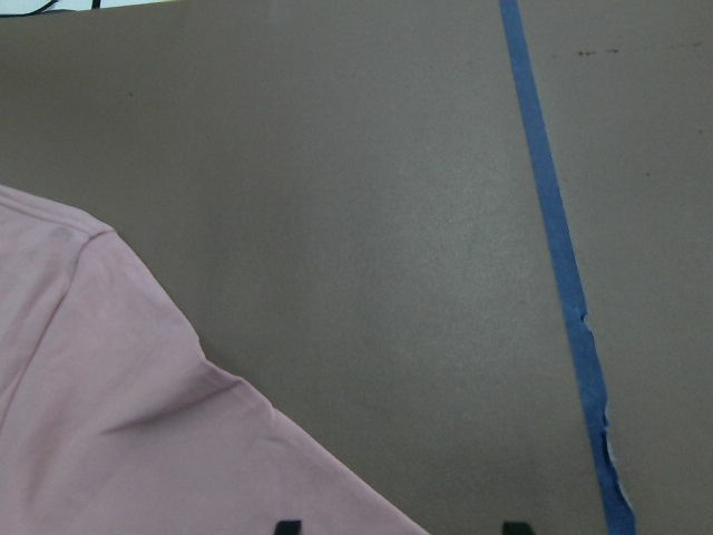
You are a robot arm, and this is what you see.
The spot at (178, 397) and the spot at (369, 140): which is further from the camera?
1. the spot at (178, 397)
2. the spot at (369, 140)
2.
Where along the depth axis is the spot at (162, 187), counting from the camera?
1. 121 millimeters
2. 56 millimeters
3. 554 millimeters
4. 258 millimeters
4.
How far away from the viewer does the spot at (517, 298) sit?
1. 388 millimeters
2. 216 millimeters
2.
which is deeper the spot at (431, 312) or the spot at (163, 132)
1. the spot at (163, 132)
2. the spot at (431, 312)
1.
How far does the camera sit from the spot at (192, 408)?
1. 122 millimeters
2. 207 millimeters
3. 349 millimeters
2.
